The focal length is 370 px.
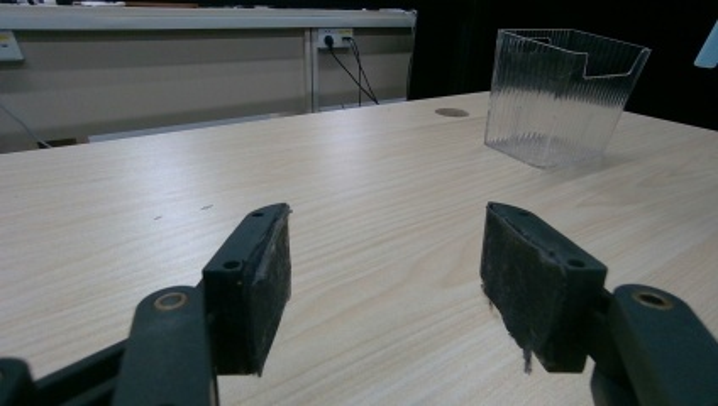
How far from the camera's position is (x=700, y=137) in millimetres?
461

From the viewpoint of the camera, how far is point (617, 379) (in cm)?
6.3

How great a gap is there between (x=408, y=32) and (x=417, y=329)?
1.838 meters

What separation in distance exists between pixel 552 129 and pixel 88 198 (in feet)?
1.262

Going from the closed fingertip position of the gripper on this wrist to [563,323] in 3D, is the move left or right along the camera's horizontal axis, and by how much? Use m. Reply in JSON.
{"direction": "right", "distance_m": 0.030}

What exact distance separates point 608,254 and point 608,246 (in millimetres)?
12

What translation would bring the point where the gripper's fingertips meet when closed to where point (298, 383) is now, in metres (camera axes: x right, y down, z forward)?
(-0.034, 0.065, 0.035)

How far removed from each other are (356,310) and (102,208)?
0.202 metres

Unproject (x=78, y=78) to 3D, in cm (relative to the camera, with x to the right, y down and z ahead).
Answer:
(-92.6, -41.2, 120.2)

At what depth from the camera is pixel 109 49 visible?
47.67 inches

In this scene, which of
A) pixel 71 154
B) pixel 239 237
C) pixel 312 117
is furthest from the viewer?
pixel 312 117

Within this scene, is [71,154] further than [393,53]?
No

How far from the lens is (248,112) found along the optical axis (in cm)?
156.1

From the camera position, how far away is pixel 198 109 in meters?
1.449

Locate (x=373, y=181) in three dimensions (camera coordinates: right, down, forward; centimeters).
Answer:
(1.2, -1.8, 31.5)

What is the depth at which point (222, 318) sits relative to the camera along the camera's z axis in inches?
2.75

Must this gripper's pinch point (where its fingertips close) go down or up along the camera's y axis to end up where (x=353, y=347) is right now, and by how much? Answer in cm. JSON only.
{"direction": "down", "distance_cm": 5.7}

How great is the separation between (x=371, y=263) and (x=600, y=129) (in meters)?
0.288

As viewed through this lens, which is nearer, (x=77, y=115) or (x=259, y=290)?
(x=259, y=290)

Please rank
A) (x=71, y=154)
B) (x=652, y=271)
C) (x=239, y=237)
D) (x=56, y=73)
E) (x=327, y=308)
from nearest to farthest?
(x=239, y=237) < (x=327, y=308) < (x=652, y=271) < (x=71, y=154) < (x=56, y=73)

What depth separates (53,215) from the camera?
0.249 metres

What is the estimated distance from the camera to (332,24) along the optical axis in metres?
1.549

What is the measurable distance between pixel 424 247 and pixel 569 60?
206mm

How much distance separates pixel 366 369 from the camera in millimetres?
155

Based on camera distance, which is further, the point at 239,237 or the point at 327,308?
the point at 327,308

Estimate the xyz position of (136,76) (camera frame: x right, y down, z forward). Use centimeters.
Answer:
(-78.7, -44.6, 128.6)

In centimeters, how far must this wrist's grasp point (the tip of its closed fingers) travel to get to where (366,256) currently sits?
11.3
